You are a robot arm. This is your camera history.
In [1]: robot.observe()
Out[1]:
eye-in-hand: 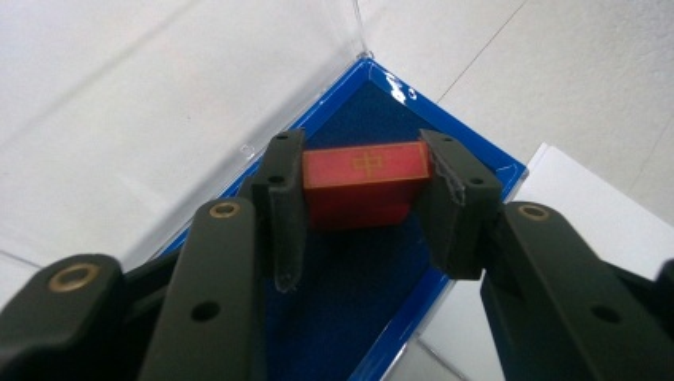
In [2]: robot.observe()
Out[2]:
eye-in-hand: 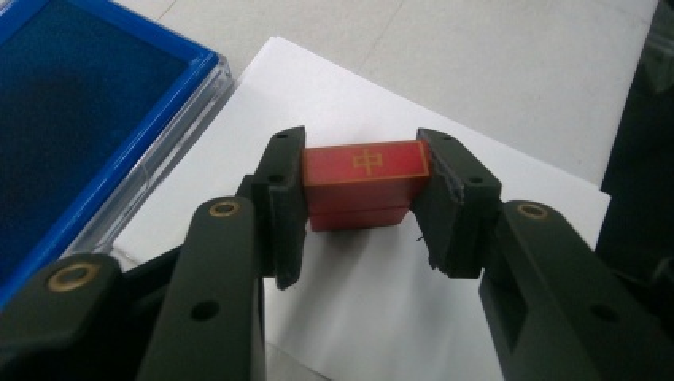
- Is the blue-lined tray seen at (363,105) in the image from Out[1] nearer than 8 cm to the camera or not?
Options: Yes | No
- No
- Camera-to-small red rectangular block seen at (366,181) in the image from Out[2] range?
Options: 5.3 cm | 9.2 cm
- 9.2 cm
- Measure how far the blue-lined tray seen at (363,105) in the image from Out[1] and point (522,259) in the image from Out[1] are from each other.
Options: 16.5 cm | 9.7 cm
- 9.7 cm
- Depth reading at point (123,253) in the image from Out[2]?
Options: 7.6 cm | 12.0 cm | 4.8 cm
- 12.0 cm
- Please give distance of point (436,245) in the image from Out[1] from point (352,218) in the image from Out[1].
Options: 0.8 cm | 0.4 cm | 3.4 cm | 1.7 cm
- 3.4 cm
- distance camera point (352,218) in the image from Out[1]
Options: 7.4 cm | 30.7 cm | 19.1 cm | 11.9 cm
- 11.9 cm
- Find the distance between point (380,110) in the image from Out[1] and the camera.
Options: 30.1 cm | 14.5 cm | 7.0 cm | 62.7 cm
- 14.5 cm
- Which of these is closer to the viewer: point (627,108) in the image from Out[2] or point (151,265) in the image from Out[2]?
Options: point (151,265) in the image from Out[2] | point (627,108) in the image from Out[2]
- point (151,265) in the image from Out[2]
